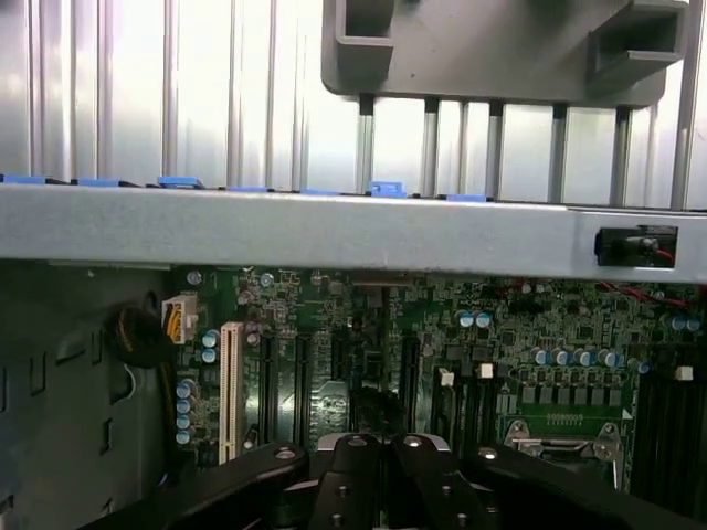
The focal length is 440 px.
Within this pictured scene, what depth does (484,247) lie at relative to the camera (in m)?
0.100

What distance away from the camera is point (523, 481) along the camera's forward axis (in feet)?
0.294

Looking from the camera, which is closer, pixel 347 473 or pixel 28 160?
pixel 347 473

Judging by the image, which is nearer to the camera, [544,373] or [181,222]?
[181,222]

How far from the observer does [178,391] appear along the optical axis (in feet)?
0.799

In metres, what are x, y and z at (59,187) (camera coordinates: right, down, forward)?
(-0.066, -0.019, 0.097)

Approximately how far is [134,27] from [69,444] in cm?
23.0

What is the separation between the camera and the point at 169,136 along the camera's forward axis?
25.9cm

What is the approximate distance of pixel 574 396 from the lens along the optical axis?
0.823 ft

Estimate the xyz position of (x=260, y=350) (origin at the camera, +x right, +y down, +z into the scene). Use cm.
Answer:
(-5.3, 4.6, 24.8)

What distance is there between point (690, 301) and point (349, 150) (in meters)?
0.222

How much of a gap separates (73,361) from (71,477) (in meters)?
0.046

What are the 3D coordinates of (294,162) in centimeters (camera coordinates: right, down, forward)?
(-3.5, -6.5, 26.3)

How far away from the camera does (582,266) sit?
3.99 inches

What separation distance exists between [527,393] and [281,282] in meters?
0.156

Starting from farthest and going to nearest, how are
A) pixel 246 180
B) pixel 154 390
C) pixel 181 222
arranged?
pixel 246 180, pixel 154 390, pixel 181 222

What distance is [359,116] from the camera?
263 millimetres

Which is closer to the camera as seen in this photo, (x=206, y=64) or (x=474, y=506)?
(x=474, y=506)

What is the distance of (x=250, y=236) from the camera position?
9.9 centimetres

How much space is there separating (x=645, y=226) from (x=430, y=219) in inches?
2.02

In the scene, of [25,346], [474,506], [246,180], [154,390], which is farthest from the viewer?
[246,180]

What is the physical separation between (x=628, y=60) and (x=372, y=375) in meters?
0.217

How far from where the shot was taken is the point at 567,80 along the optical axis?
0.260 m
